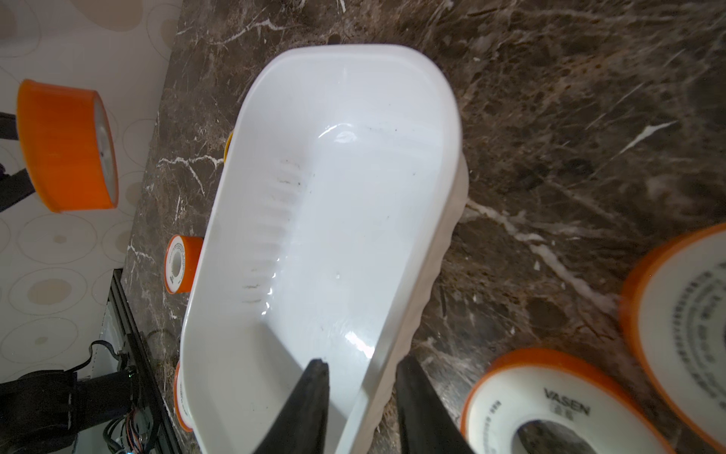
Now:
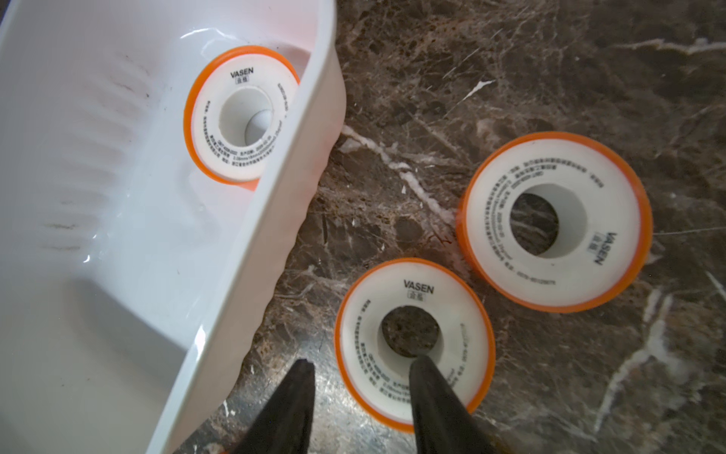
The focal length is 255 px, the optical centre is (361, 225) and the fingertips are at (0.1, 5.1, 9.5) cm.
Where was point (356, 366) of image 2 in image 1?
out of view
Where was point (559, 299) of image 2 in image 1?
out of view
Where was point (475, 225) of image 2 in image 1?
[655, 337]
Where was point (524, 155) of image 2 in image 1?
out of view
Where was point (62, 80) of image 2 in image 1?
[252, 188]
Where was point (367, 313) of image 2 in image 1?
[497, 416]
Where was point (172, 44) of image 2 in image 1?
[313, 142]
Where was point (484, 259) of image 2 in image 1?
[674, 389]
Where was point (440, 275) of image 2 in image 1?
[599, 395]
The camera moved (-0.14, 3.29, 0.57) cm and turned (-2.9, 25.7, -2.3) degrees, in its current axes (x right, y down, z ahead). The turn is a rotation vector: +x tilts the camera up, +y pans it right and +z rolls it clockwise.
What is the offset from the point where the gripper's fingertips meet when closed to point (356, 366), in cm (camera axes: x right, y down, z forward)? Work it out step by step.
Match in image 1: out of view, so can't triangulate
Depth: about 12.2 cm
Right of the camera: about -0.2 cm
Down from the camera: about 6.3 cm
From the fingertips = (right, down, depth) - fingertips = (-0.2, 6.3, 12.2) - (0.1, 5.1, 9.5) = (-0.3, 1.2, 2.7) cm
If I closed now, would that point be between the fingertips? no
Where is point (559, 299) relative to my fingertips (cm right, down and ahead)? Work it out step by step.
Match in image 1: out of view, so can't triangulate
Depth: about 10.7 cm
Right of the camera: about 8.3 cm
Down from the camera: about 2.9 cm
From the fingertips = (right, down, depth) - fingertips = (8.3, 2.9, 10.7) - (0.1, 5.1, 9.5) = (8.2, -2.2, 1.2) cm
If I closed now, would that point be between the fingertips? no
